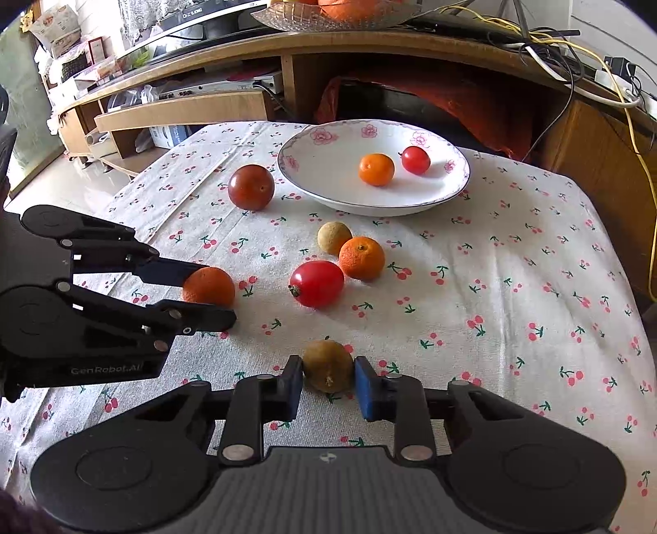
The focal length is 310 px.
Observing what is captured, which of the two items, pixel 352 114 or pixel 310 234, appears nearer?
pixel 310 234

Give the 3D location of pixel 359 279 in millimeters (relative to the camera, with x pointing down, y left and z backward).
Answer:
(-7, -19, -210)

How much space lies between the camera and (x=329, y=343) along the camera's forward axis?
0.139 meters

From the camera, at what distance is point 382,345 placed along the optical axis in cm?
17.9

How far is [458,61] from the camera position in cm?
27.2

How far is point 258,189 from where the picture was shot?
0.246 meters

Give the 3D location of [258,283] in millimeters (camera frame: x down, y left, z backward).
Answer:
(-4, 52, -212)

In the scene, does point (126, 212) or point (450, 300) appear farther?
point (126, 212)

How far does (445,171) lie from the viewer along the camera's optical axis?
274 mm

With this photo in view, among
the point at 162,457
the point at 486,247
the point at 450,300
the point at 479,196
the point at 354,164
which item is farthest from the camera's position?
the point at 354,164

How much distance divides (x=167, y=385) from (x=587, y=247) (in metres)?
0.369

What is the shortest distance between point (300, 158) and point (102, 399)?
0.913 ft

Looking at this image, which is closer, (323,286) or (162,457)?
(162,457)

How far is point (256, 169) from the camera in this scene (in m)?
0.244

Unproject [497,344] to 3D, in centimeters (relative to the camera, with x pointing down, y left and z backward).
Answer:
(3.5, -10.5, -17.0)

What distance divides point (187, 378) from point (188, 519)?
147 millimetres

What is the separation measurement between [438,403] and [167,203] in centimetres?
31.4

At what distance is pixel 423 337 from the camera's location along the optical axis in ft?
0.589

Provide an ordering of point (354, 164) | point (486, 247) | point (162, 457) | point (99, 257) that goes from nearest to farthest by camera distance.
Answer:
point (162, 457) → point (99, 257) → point (486, 247) → point (354, 164)

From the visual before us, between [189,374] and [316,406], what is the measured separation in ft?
0.269

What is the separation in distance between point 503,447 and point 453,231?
21.7cm

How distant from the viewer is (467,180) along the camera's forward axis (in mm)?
232

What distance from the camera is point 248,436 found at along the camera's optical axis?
63mm
